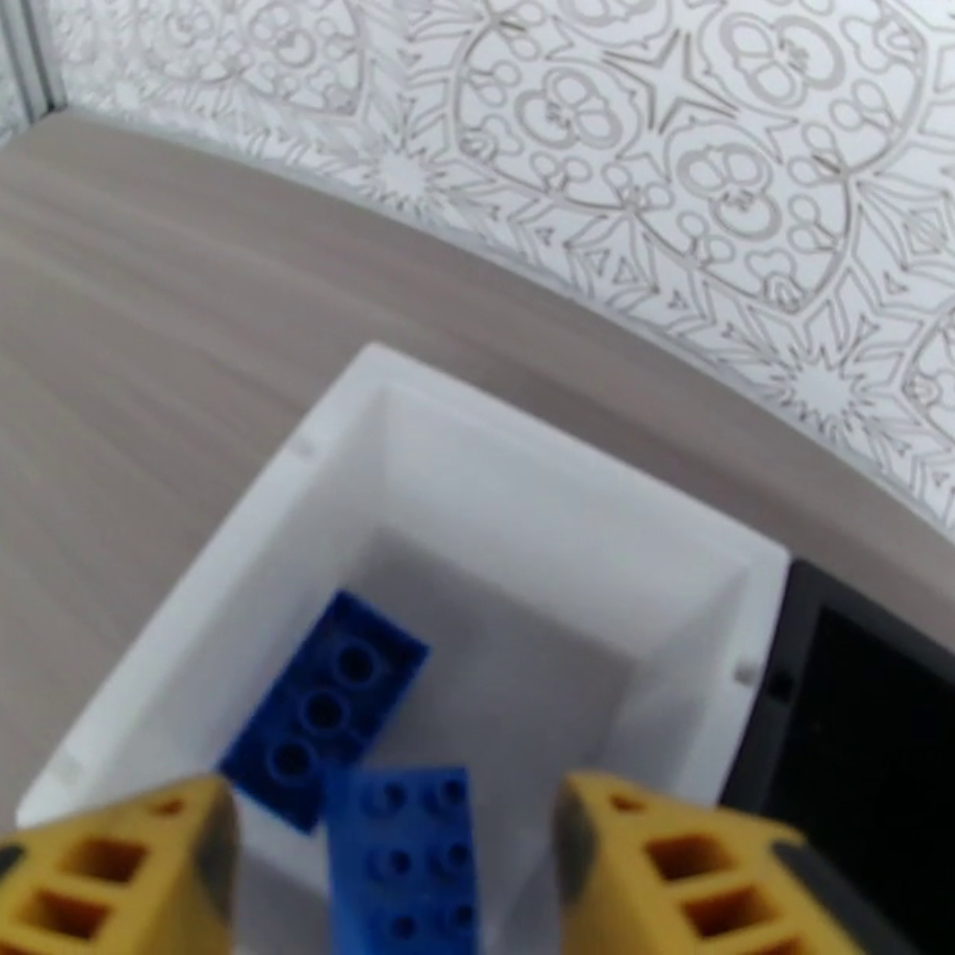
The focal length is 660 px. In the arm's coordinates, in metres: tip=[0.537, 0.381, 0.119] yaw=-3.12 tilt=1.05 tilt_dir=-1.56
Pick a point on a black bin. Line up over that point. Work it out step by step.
Black bin: at (880, 707)
Going straight down, the gripper lands at: (403, 830)
Error right in the image ≈ 0.138 m
Error up in the image ≈ 0.012 m
Image right, in the arm's axes = (cos(yaw), sin(yaw)) = (cos(-3.12), sin(-3.12)) = (-1.000, -0.022)
Image up, in the arm's axes = (-sin(yaw), cos(yaw)) = (0.022, -1.000)
Move = error right * image right + error up * image up = 0.138 * (-1.000, -0.022) + 0.012 * (0.022, -1.000) = (-0.138, -0.015) m
New position = tip + move = (0.537, 0.381) + (-0.138, -0.015) = (0.399, 0.366) m
Distance to move = sqrt((-0.138)^2 + (-0.015)^2) = 0.139 m
Lined up to begin with (within 0.02 m)? 0.139 >= 0.02, so no
